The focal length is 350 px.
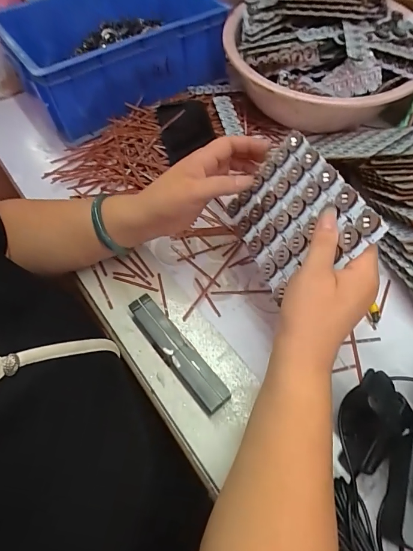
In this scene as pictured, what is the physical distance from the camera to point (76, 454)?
0.881 ft

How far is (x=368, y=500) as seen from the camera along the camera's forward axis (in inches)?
12.00

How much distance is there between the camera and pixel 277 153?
0.350 meters

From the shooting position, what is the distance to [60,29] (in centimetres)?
68.5

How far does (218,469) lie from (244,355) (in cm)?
10.6

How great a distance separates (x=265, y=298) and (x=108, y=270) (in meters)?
0.195

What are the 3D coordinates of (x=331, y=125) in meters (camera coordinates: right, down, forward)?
(0.197, -0.237, 0.536)

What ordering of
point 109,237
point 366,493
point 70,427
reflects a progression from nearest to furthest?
point 70,427 < point 366,493 < point 109,237

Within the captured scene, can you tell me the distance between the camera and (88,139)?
58.7 centimetres

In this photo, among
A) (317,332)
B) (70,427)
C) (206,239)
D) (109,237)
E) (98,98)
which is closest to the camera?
(317,332)

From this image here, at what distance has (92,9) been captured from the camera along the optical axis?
696mm

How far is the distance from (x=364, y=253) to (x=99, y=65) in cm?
48.4

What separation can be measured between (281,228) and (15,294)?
0.298 m

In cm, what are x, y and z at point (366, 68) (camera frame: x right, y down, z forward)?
(21.6, -28.0, 45.6)

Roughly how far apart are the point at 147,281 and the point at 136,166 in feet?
0.673

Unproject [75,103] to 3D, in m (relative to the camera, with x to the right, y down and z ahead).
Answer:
(-0.209, -0.274, 0.547)

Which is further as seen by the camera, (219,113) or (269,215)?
(219,113)

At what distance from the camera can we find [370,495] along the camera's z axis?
1.007 ft

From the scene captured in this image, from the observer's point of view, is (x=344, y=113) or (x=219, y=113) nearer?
(x=344, y=113)

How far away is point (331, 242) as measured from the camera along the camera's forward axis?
0.863ft

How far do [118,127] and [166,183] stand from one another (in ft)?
0.971

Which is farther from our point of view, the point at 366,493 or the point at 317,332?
the point at 366,493

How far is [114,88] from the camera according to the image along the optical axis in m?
0.562
